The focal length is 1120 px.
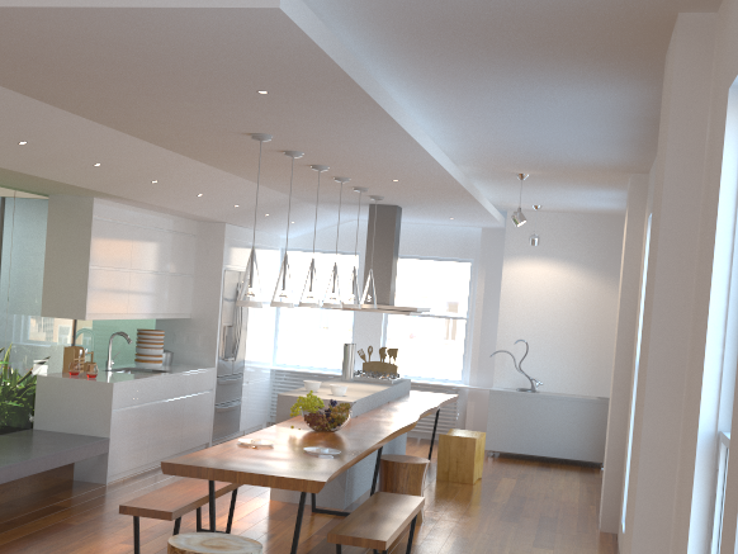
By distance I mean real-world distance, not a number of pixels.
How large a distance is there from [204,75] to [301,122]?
1.20 m

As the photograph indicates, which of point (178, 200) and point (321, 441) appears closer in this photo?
point (321, 441)

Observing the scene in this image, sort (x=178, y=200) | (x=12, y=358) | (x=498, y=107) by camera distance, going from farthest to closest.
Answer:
(x=178, y=200) > (x=12, y=358) > (x=498, y=107)

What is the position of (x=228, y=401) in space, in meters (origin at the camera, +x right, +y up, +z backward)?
(-1.46, -1.30, -11.63)

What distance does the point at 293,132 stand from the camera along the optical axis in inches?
247

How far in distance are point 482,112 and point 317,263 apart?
25.1 ft

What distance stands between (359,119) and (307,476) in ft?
6.00

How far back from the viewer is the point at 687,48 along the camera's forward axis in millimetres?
4017

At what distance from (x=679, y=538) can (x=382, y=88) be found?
8.18 ft

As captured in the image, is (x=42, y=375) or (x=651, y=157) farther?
(x=42, y=375)

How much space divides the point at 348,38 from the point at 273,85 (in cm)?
39

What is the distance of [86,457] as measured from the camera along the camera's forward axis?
8.31 metres

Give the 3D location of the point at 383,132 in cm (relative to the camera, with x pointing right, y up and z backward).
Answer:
(7, 77, -606)

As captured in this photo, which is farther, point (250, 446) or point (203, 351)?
point (203, 351)

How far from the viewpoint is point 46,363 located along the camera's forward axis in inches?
355

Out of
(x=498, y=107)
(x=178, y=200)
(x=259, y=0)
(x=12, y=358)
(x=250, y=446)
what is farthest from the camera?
(x=178, y=200)

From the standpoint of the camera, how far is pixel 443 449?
10.3 m

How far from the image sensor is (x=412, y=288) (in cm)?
1359

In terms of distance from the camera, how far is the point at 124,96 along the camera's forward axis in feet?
17.7

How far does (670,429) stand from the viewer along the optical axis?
157 inches

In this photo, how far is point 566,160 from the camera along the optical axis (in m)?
8.14

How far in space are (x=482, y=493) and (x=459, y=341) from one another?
375 centimetres

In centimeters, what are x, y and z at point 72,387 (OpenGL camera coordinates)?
(-236, -88, -879)
